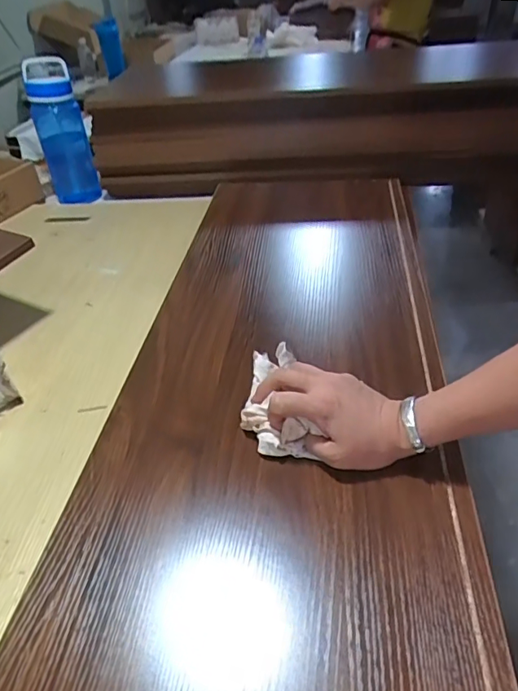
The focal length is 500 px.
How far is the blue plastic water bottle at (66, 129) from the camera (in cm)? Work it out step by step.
Edge pixels: (38, 56), (83, 203)
Real size: about 33.5 cm
Apparent size = sqrt((83 - 38)^2 + (203 - 56)^2) = 154 px
Depth = focal length * real size / apparent size = 500 * 33.5 / 154 = 108.8 cm
